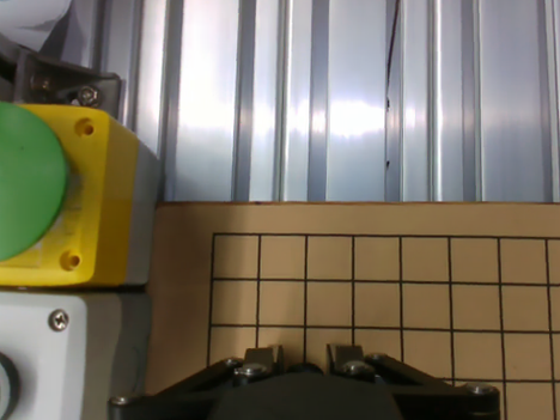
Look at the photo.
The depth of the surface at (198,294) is 27 cm.
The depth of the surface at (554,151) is 27 cm.
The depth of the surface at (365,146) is 28 cm.
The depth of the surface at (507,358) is 25 cm.
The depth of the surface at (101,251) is 22 cm.
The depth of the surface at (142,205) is 26 cm.
